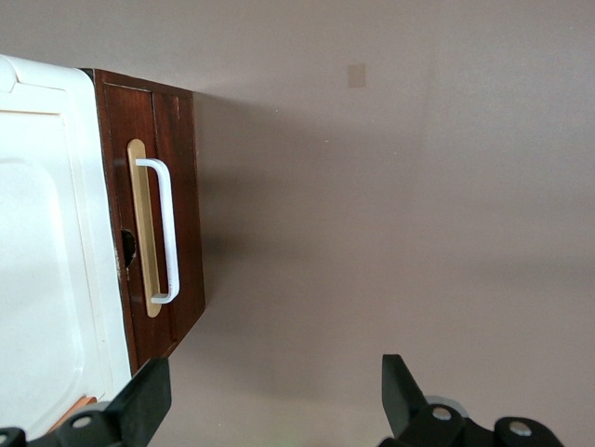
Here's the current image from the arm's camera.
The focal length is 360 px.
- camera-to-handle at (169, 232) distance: 0.410 metres
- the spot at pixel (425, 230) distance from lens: 0.522 metres
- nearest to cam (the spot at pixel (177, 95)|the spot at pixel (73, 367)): the spot at pixel (73, 367)
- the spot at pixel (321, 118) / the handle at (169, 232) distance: 0.252 metres
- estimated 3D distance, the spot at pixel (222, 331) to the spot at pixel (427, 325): 0.338 metres
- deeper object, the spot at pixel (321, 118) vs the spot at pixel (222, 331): the spot at pixel (222, 331)
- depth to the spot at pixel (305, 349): 0.607 metres
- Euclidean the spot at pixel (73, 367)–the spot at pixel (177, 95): 0.333 metres
